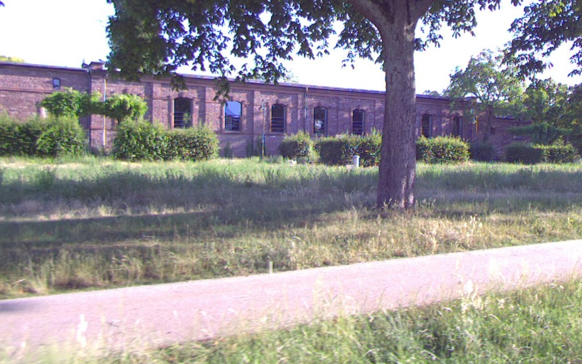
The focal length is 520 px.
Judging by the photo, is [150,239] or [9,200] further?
[9,200]

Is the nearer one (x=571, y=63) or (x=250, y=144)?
(x=571, y=63)

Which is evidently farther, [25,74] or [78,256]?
[25,74]

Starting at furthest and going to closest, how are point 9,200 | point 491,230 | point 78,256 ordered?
point 9,200 → point 491,230 → point 78,256

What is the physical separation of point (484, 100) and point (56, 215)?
165 ft

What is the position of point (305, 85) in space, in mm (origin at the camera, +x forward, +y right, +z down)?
(48889, 1431, -8692)

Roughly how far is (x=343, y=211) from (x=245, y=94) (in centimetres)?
3934

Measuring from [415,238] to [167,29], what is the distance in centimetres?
564

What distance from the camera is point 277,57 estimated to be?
9.92 metres

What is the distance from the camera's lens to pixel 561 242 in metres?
7.58

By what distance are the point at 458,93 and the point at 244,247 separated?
50390 mm

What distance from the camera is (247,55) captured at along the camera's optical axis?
1004 centimetres

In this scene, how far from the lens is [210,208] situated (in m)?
10.0

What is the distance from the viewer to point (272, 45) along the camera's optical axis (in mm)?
11776

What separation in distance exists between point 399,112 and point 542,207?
12.6ft

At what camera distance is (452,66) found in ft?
181

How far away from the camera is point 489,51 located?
179ft

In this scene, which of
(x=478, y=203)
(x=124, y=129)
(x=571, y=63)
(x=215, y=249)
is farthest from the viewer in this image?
(x=124, y=129)

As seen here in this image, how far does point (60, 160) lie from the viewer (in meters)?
27.3

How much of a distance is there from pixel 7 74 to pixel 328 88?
25724mm

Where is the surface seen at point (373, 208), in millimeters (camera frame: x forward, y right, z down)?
(9189, 1472, 455)

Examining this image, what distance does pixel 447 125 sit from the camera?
184 feet

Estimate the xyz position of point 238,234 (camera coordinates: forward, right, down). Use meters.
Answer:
(7.61, -0.71, 0.70)
